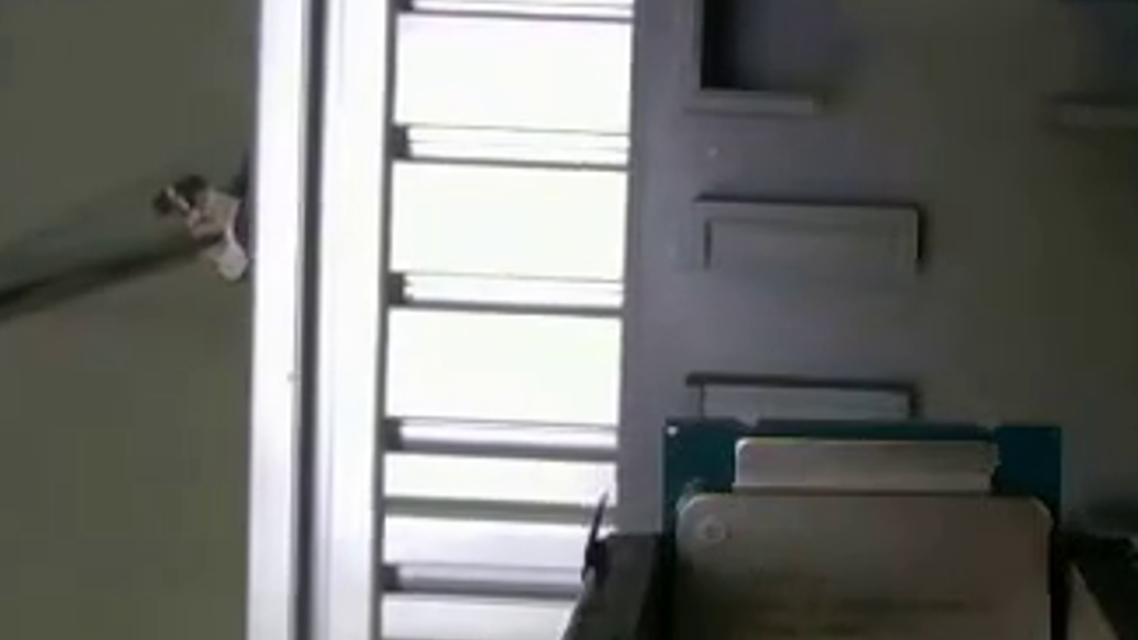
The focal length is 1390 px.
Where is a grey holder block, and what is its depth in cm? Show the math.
Pixel: (737, 236)
Edges: (692, 238), (919, 248)
Span in pixels = √((919 - 692)² + (248 - 238)²) = 227 px
Actual span ≈ 5.8 cm
Distance from the camera = focal length × actual span / span in pixels = 1390 × 5.8 / 227 = 35.5 cm
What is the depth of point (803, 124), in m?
0.362
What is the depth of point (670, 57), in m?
0.361
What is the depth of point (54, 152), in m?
1.219
